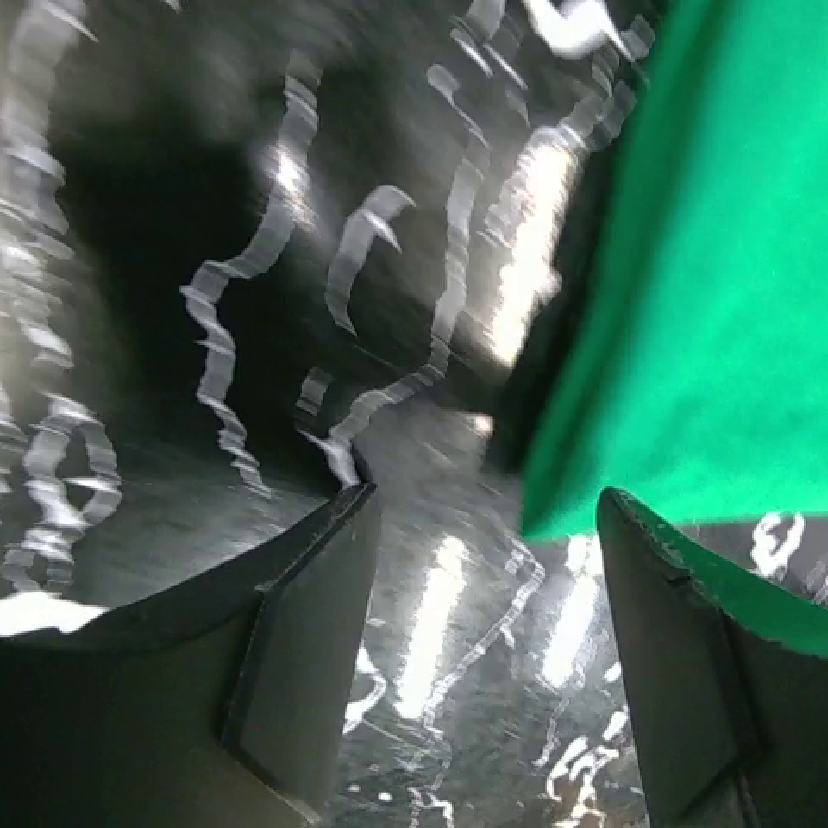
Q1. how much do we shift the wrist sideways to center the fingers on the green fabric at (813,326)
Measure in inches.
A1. Roughly 3.2 in to the right.

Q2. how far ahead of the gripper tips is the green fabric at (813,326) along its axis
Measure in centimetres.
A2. The green fabric at (813,326): 4.5 cm.

